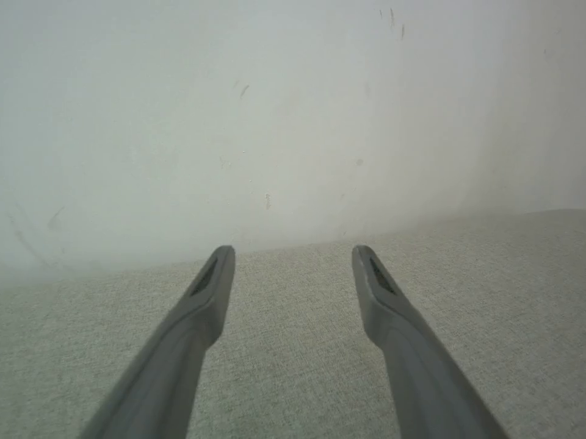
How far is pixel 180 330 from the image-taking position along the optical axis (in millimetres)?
69

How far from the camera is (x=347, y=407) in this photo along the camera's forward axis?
0.133 m

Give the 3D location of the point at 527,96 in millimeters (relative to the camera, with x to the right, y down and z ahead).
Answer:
(358, -190, 439)

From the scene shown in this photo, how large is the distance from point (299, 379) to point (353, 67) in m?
0.325

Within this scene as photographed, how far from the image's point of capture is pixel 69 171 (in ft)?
1.001

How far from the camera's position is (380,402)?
13.5cm

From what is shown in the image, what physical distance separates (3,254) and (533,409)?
1.565ft

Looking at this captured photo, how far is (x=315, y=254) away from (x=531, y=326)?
166 mm

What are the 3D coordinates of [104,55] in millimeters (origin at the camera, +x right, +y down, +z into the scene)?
(-166, -145, 270)

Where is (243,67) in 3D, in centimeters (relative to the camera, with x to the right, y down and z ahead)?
(-4.9, -15.2, 30.7)

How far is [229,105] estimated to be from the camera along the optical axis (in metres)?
0.319

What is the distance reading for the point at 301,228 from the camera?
16.57 inches

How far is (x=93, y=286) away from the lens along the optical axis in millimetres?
224

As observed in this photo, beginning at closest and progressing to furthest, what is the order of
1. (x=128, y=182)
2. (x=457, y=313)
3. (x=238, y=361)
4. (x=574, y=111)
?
(x=238, y=361)
(x=457, y=313)
(x=128, y=182)
(x=574, y=111)

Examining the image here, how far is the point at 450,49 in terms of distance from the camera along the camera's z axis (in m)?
0.365

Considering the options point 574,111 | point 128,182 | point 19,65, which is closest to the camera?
point 19,65

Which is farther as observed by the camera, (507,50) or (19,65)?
(507,50)

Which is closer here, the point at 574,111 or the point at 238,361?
the point at 238,361

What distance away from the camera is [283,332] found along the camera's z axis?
0.577 ft

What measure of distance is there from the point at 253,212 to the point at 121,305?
8.22 inches

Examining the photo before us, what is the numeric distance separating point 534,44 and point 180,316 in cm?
56.2

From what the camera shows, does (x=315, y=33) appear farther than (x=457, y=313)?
Yes

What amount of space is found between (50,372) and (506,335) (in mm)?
258
